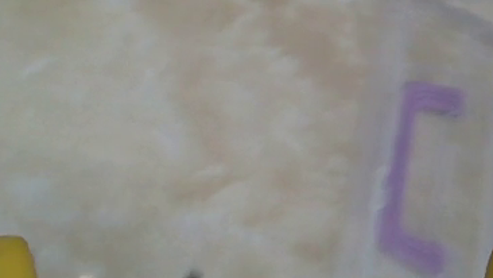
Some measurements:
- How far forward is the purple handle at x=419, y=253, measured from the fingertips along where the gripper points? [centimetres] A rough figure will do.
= 19
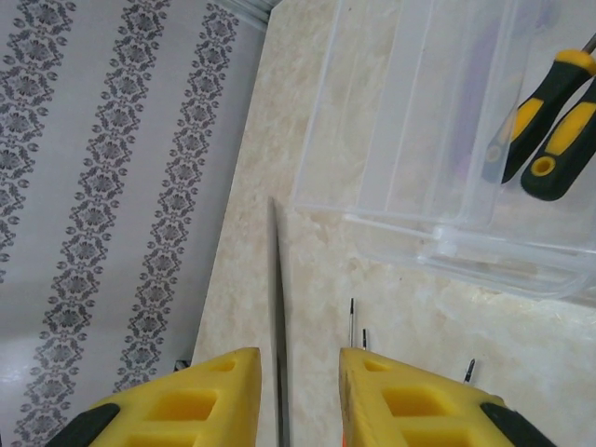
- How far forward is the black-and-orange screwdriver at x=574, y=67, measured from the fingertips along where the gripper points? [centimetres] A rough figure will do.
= 9
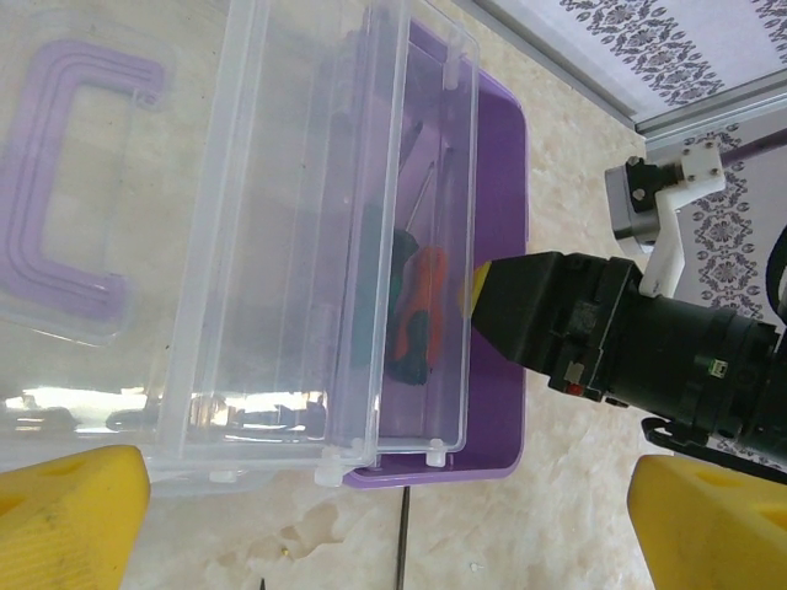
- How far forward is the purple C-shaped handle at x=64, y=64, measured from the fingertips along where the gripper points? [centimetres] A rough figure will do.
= 18
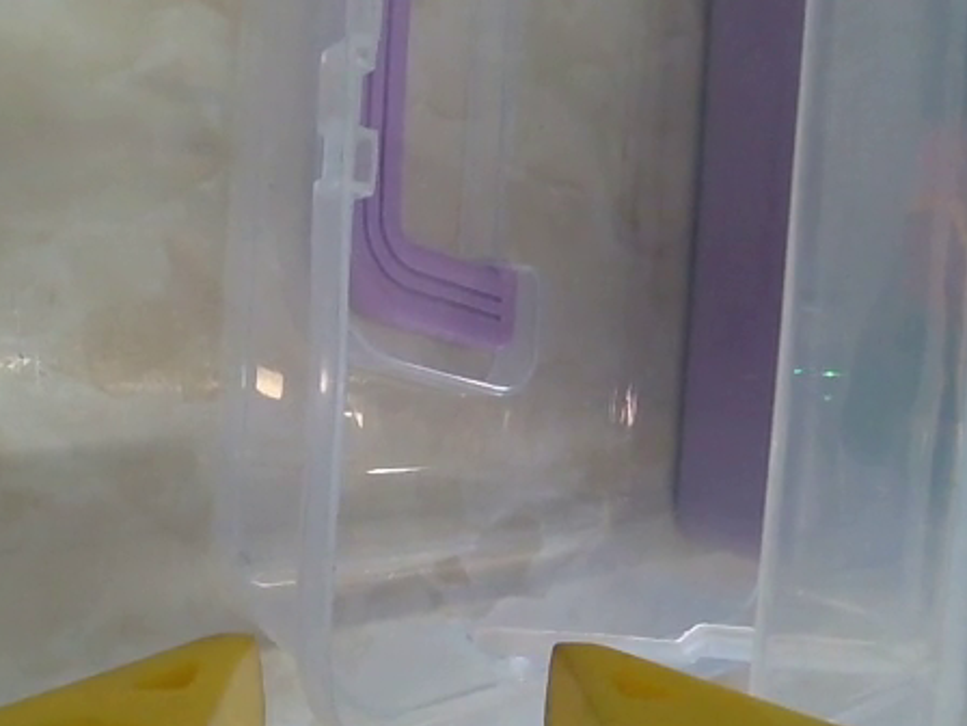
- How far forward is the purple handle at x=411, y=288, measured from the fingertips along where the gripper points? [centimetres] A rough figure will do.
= 12
